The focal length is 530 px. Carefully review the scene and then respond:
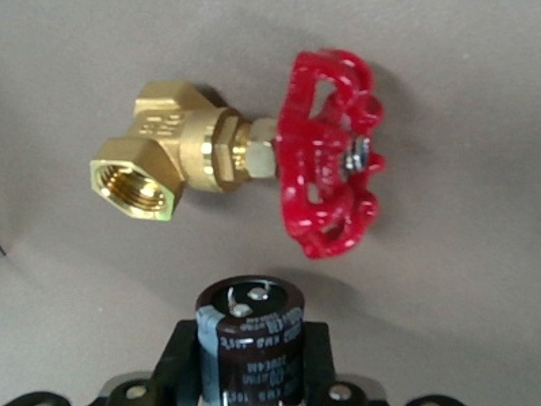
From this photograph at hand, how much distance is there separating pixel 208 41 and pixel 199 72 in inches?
0.39

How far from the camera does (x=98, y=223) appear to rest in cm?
19.3

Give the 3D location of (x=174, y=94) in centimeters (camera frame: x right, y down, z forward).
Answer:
(-2.7, -3.1, 14.8)

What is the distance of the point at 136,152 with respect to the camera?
0.447ft

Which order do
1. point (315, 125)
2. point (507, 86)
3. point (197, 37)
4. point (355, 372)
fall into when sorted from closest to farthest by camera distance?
point (315, 125) → point (507, 86) → point (197, 37) → point (355, 372)

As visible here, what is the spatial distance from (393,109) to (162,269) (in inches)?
3.94

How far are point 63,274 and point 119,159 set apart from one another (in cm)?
9.3

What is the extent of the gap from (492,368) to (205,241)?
0.332ft

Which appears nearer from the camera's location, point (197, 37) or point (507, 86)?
point (507, 86)

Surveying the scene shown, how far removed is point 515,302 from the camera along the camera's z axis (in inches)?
6.12

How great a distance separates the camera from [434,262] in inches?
6.25

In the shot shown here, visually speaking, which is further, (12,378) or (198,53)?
(12,378)

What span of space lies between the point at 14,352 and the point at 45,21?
5.63 inches

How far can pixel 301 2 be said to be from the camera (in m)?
0.14

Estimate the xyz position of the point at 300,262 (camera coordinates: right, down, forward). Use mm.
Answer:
(10, 19, 173)

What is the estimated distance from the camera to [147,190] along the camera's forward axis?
148mm

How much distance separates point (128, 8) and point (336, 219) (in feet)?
0.32

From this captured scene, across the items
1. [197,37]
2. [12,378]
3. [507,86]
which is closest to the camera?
[507,86]

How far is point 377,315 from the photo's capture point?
0.562 ft

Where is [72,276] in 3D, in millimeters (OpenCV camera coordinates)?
(-76, 28, 206)

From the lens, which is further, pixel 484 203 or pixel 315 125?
pixel 484 203

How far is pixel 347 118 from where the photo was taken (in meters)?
0.12

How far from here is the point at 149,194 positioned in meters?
0.15
